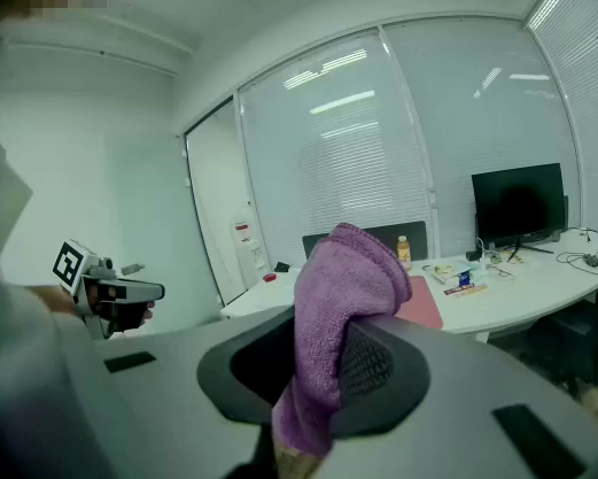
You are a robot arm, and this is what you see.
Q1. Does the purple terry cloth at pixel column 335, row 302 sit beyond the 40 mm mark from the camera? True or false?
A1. True.

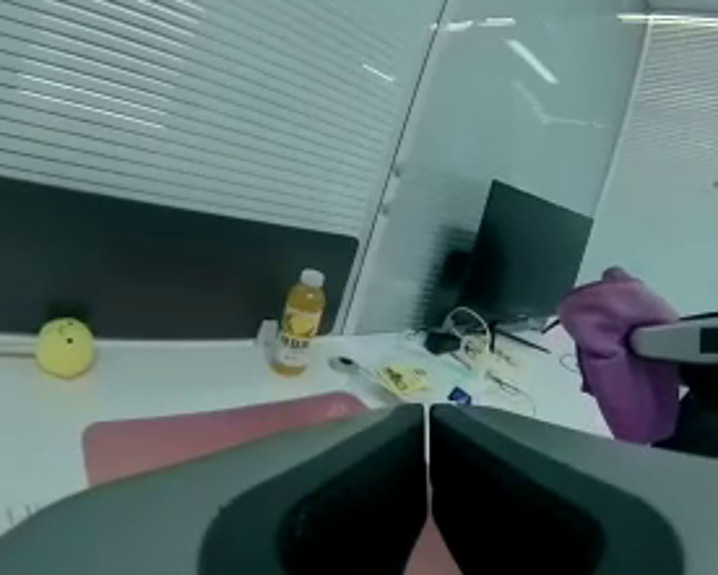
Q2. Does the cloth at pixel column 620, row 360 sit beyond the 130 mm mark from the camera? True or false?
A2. True.

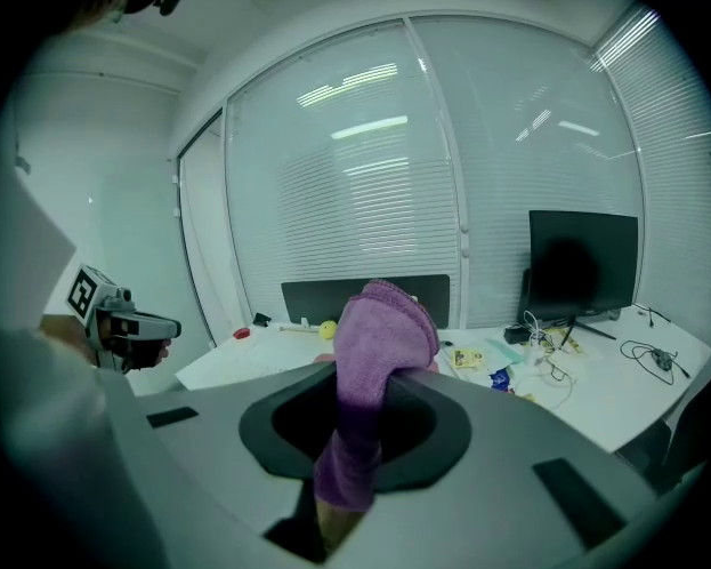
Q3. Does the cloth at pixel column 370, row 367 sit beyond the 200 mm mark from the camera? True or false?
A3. False.

